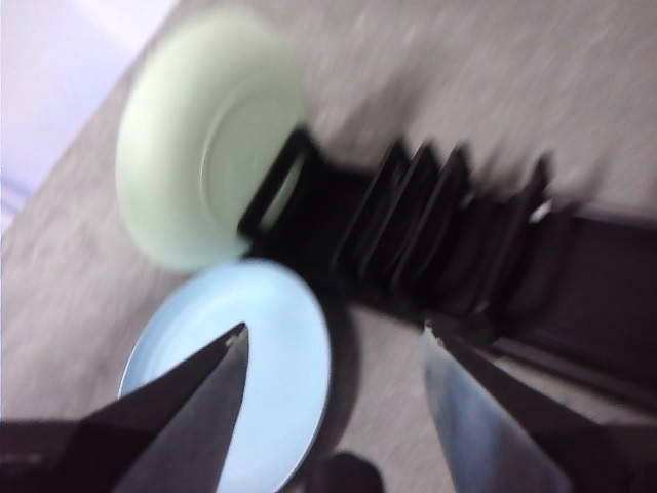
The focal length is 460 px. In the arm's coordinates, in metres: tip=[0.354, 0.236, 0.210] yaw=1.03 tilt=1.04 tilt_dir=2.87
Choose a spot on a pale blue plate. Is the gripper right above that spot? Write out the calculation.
Pale blue plate: pixel (261, 293)
Going straight down, the gripper lands at: (467, 458)
Error right in the image ~ -0.154 m
Error up in the image ~ 0.141 m
Image right, in the arm's axes = (cos(yaw), sin(yaw)) = (cos(1.03), sin(1.03)) = (0.515, 0.857)
Image up, in the arm's axes = (-sin(yaw), cos(yaw)) = (-0.857, 0.515)
Move = error right * image right + error up * image up = -0.154 * (0.515, 0.857) + 0.141 * (-0.857, 0.515) = (-0.200, -0.059) m
New position = tip + move = (0.354, 0.236) + (-0.200, -0.059) = (0.154, 0.177) m
Distance to move = sqrt((-0.200)**2 + (-0.059)**2) = 0.209 m
Lined up (within 0.02 m)? 0.209 >= 0.02, so no
